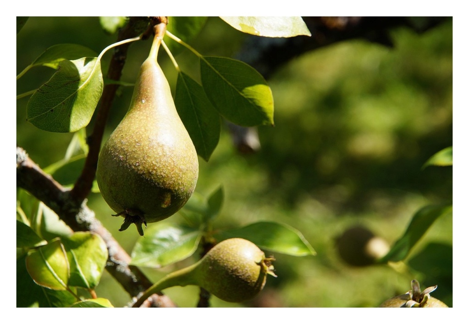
**From the image, estimate how long the hanging pear at x=148, y=153 really is. A rough figure will do.**
Roughly 0.09 meters.

**Ignore everything else; how wide is the hanging pear at x=148, y=153? A rough figure will do.**
About 0.04 meters across.

**What's the camera depth reading for the thin twig at x=82, y=223? A rough figure will do.**
Approximately 0.42 meters.

